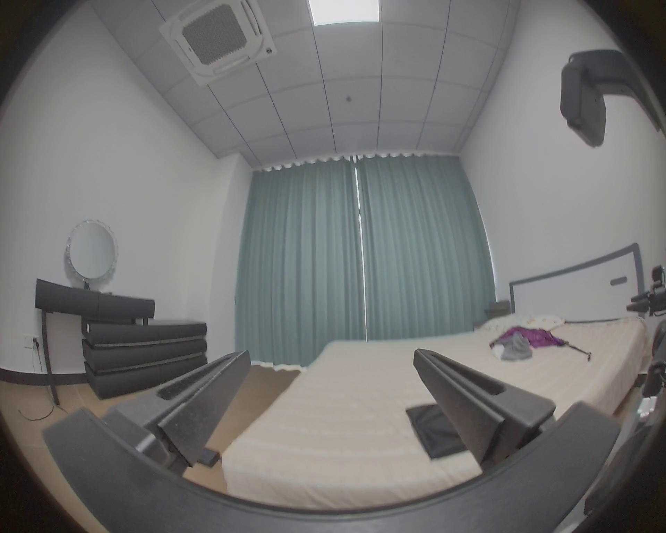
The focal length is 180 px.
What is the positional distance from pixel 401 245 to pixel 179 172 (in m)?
2.833

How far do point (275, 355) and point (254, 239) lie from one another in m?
1.522

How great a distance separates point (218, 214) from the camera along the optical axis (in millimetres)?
1984

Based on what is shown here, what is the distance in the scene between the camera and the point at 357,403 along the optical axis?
19.87 inches

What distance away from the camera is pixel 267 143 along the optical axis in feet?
7.009

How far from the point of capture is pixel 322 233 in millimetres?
2209

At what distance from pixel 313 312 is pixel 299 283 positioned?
15.21 inches

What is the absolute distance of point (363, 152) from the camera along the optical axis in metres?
2.375

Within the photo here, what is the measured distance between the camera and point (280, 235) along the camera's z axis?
2.291m

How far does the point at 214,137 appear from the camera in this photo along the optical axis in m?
1.857

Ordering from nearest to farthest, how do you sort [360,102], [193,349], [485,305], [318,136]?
[193,349] → [360,102] → [485,305] → [318,136]

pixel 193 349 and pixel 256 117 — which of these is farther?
pixel 256 117

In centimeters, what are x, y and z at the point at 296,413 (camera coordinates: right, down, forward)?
(-10.6, 43.7, 44.1)

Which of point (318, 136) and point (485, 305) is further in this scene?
point (318, 136)

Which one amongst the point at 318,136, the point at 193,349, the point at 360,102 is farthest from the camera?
the point at 318,136

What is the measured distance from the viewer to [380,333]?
1858mm

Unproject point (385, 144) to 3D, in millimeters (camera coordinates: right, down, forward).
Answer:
(758, -1749, 2205)

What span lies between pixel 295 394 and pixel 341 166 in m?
2.684

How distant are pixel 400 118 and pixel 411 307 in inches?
90.08

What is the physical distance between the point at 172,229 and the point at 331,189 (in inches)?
80.14

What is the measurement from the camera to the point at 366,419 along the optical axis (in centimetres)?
40.5

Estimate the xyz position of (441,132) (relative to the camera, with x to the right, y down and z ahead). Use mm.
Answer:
(1476, -1836, 1846)
